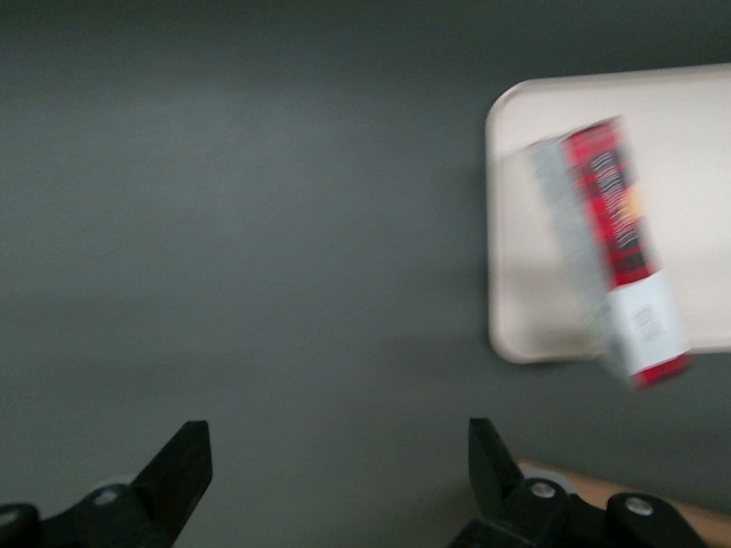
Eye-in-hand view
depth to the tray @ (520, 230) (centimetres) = 43.4
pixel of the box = (617, 246)
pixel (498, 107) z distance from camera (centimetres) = 41.1
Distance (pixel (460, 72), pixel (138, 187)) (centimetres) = 33.0
